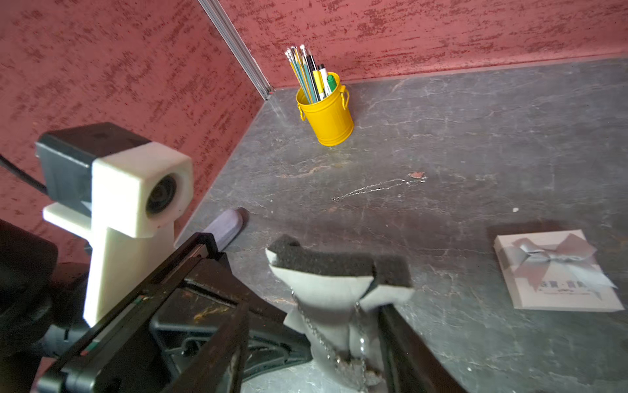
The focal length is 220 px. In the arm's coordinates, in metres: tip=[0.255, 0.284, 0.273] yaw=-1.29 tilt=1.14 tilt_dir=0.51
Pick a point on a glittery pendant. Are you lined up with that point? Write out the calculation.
Glittery pendant: at (351, 369)
Spot straight below the gripper: (401, 349)
Offset right in the image ≈ 0.010 m (measured parallel to the ground, though from here the point appears left of the landing spot)
Offset up in the image ≈ -0.017 m
Image right, in the arm's axes = (cos(yaw), sin(yaw)) = (cos(-1.29), sin(-1.29)) = (0.277, -0.961)
Image up, in the arm's axes = (-sin(yaw), cos(yaw)) = (0.961, 0.277)
Move = offset right · image right + offset up · image up = 0.010 · (0.277, -0.961) + (-0.017) · (0.961, 0.277) = (-0.014, -0.014) m
Goal = tip + move = (0.255, 0.284) + (-0.014, -0.014) = (0.241, 0.270) m
Distance to move = √((-0.014)² + (-0.014)²) = 0.01980 m
Lined up (within 0.02 m)? 0.01980 < 0.02, so yes
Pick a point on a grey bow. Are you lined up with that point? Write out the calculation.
Grey bow: at (555, 254)
Spot straight below the gripper: (401, 349)
Offset right in the image ≈ 0.180 m
Offset up in the image ≈ 0.074 m
Image right, in the arm's axes = (cos(yaw), sin(yaw)) = (cos(-1.29), sin(-1.29)) = (0.277, -0.961)
Image up, in the arm's axes = (-sin(yaw), cos(yaw)) = (0.961, 0.277)
Move = offset right · image right + offset up · image up = 0.180 · (0.277, -0.961) + 0.074 · (0.961, 0.277) = (0.121, -0.152) m
Goal = tip + move = (0.255, 0.284) + (0.121, -0.152) = (0.376, 0.132) m
Distance to move = √(0.121² + (-0.152)²) = 0.194 m
Lined up (within 0.02 m)? 0.194 ≥ 0.02, so no
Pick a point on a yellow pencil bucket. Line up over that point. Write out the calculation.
Yellow pencil bucket: at (328, 112)
Spot straight below the gripper: (401, 349)
Offset right in the image ≈ -0.045 m
Offset up in the image ≈ 0.368 m
Image right, in the arm's axes = (cos(yaw), sin(yaw)) = (cos(-1.29), sin(-1.29)) = (0.277, -0.961)
Image up, in the arm's axes = (-sin(yaw), cos(yaw)) = (0.961, 0.277)
Move = offset right · image right + offset up · image up = -0.045 · (0.277, -0.961) + 0.368 · (0.961, 0.277) = (0.341, 0.145) m
Goal = tip + move = (0.255, 0.284) + (0.341, 0.145) = (0.596, 0.429) m
Distance to move = √(0.341² + 0.145²) = 0.371 m
Lined up to begin with (within 0.02 m)? 0.371 ≥ 0.02, so no
